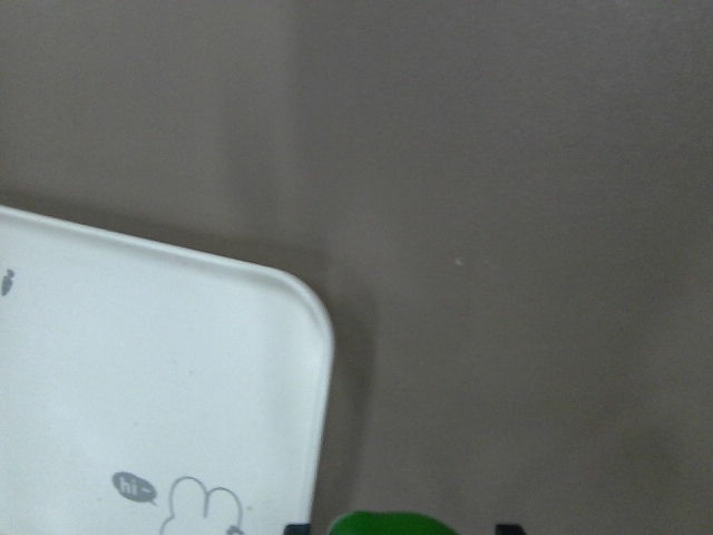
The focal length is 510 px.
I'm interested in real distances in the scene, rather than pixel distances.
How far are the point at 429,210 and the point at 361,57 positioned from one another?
69mm

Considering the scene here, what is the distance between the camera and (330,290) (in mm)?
234

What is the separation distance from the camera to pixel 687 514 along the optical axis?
0.669ft

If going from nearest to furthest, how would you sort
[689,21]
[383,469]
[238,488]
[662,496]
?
1. [689,21]
2. [662,496]
3. [383,469]
4. [238,488]

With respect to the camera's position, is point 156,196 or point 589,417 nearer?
point 589,417

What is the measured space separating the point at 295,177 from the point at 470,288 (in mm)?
91

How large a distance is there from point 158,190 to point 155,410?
0.378 ft

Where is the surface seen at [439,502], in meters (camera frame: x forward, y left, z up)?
(0.234, -0.037, -0.108)

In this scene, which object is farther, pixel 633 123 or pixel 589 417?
pixel 589 417

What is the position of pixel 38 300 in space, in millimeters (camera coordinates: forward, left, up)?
(282, 175, -19)

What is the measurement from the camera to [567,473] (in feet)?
0.707

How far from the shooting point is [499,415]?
0.220 metres

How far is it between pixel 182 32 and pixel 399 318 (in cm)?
16.3

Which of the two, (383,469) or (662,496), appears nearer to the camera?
(662,496)

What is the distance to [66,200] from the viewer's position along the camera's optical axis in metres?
0.268

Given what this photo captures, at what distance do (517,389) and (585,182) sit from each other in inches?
3.48

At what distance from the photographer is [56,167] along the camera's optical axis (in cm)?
26.7

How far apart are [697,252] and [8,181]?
329 mm

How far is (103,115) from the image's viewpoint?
10.01 inches

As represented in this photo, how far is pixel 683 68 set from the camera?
18.2 cm

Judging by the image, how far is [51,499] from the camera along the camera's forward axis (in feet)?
0.991

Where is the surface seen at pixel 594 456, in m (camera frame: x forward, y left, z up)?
(0.211, -0.097, -0.078)

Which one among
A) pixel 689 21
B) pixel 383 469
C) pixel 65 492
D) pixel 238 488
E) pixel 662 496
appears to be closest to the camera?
pixel 689 21
